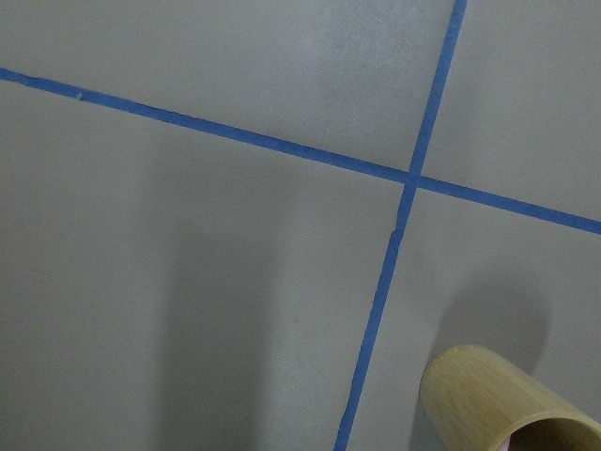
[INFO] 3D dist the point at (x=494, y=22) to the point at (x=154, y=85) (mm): 285
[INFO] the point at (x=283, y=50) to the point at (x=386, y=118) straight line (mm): 103
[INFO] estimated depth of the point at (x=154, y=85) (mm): 362
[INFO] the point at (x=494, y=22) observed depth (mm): 355
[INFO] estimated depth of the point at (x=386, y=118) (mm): 358
